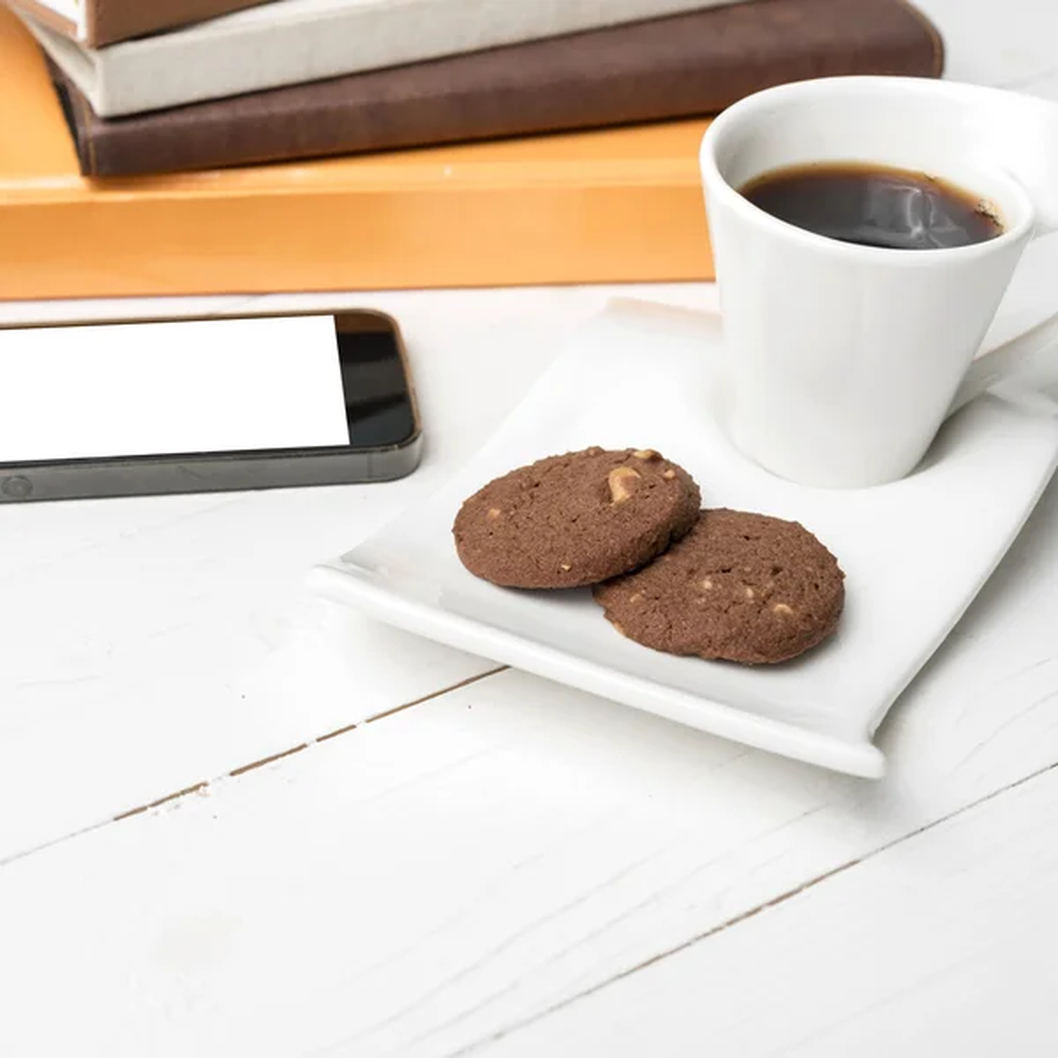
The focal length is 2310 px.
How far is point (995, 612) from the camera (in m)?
0.499
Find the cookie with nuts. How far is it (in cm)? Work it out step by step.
Location: (575, 519)
Edges: (455, 545), (699, 492)
Apparent size = √((699 - 455)² + (545 - 492)²) = 250 px
True size ≈ 5.1 cm
Depth = focal length · true size / apparent size = 2310 · 5.1 / 250 = 47.1 cm
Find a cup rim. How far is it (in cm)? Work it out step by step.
Location: (826, 242)
Edges: (706, 133), (1034, 224)
Apparent size = √((1034 - 706)² + (224 - 133)²) = 340 px
True size ≈ 7.2 cm
Depth = focal length · true size / apparent size = 2310 · 7.2 / 340 = 48.9 cm
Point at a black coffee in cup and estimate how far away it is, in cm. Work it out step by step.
Location: (875, 207)
Edges: (743, 187), (1002, 224)
Apparent size = √((1002 - 743)² + (224 - 187)²) = 262 px
True size ≈ 5.8 cm
Depth = focal length · true size / apparent size = 2310 · 5.8 / 262 = 51.1 cm
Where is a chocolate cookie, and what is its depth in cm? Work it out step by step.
Location: (732, 591)
Edges: (602, 605), (843, 581)
Apparent size = √((843 - 602)² + (605 - 581)²) = 242 px
True size ≈ 4.8 cm
Depth = focal length · true size / apparent size = 2310 · 4.8 / 242 = 45.8 cm
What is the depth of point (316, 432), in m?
0.526
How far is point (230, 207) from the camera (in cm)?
59.0
